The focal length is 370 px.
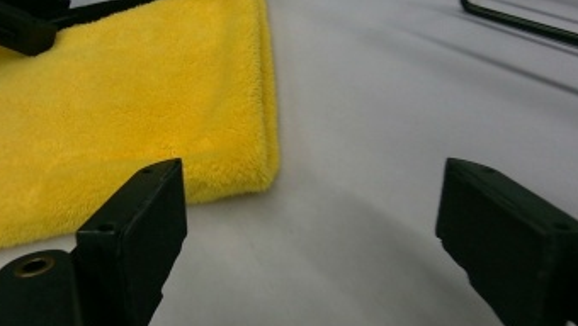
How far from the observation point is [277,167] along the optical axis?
0.16 m

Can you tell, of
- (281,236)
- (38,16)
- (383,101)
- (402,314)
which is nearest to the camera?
(402,314)

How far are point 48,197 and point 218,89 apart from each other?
0.287 ft

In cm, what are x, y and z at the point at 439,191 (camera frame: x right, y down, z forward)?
(5.6, 1.0, 13.9)

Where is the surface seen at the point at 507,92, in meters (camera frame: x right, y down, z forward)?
(0.091, -0.030, 0.155)

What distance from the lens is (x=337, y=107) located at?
0.554 feet

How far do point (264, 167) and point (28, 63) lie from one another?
17.0 centimetres

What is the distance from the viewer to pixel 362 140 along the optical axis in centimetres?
15.7

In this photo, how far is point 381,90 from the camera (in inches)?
6.65

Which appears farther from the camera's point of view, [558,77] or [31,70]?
[31,70]

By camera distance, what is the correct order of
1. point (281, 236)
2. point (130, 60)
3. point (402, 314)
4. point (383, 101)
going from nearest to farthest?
point (402, 314), point (281, 236), point (383, 101), point (130, 60)

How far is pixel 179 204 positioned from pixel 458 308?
0.09 metres

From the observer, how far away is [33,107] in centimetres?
19.2

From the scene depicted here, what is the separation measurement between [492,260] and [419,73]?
10.9 cm

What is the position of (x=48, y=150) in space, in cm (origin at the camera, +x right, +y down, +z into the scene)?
(-11.6, -0.6, 17.4)

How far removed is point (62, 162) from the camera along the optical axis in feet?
0.55

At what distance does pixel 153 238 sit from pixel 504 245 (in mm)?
73

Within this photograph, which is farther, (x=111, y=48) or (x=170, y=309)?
(x=111, y=48)

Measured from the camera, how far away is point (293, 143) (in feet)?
0.54

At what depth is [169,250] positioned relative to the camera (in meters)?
0.09

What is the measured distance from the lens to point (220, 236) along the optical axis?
0.482 ft

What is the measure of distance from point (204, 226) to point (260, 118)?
0.05 m

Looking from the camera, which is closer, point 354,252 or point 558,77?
point 354,252
